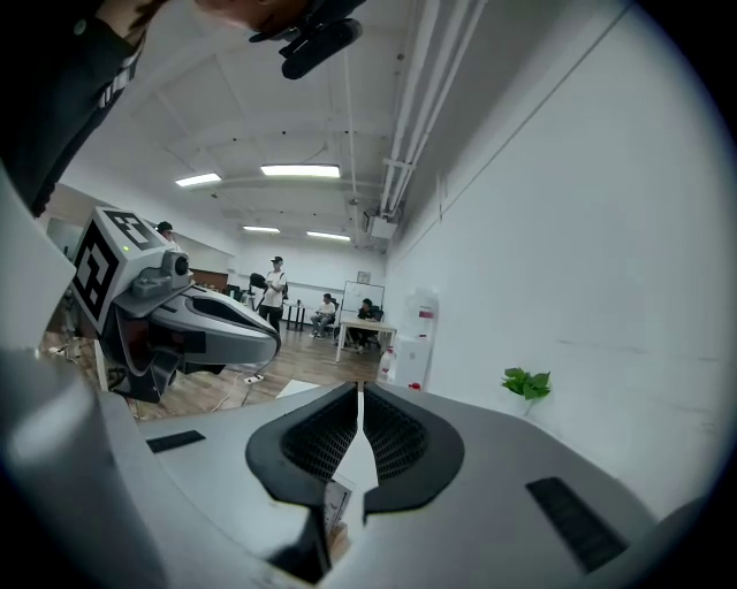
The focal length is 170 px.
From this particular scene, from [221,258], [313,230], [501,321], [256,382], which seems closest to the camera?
[501,321]

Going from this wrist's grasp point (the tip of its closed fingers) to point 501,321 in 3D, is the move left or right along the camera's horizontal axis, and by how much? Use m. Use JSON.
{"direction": "right", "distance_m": 0.636}

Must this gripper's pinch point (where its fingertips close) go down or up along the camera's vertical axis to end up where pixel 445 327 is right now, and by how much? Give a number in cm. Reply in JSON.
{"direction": "down", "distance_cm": 19.6}

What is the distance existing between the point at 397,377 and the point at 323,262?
12.747 feet

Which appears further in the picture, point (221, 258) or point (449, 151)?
point (221, 258)

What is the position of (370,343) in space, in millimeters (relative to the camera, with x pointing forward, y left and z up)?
(3642, -43, -1049)

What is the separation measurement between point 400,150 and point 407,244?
136.9 centimetres

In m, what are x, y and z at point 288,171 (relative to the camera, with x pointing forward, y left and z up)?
(1.923, 1.058, 1.628)

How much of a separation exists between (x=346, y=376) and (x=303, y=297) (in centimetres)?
299.2

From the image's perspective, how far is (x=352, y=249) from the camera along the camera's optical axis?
4638mm

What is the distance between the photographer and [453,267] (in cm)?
125.2

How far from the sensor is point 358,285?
171.47 inches

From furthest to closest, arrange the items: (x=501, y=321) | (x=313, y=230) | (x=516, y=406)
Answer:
(x=313, y=230)
(x=501, y=321)
(x=516, y=406)

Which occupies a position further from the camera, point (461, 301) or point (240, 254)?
point (240, 254)

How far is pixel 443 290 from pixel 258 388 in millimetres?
2031

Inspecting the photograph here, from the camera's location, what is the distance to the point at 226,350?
0.351 ft

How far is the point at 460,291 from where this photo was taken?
1.113 m

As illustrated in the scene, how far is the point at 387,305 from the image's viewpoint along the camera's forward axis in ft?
11.645

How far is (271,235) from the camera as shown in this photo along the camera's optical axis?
4651 millimetres

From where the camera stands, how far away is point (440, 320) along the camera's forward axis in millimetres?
1332

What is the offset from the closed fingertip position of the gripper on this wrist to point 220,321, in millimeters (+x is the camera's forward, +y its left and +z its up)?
(7, 110, 31)

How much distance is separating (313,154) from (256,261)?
3.622 meters

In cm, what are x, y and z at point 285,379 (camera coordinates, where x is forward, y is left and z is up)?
(184.0, 98.6, -100.7)

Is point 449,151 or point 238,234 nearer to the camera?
point 449,151

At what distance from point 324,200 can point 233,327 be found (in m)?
3.731

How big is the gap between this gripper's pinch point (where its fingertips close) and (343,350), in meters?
3.447

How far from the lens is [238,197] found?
10.319ft
